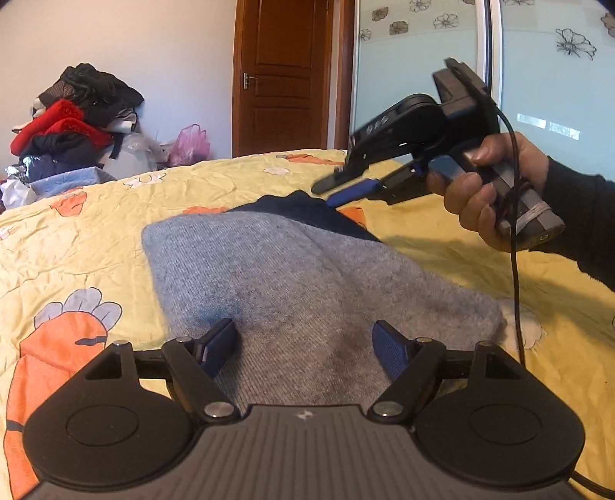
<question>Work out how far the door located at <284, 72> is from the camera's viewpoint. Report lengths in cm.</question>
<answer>211.4</answer>
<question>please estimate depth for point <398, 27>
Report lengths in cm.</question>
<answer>90.1</answer>
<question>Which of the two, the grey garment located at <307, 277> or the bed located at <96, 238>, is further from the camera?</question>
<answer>bed</answer>
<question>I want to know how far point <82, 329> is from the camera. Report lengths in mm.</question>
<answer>168</answer>
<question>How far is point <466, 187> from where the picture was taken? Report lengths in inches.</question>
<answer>7.2</answer>
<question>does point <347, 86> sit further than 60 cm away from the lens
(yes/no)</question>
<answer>yes</answer>
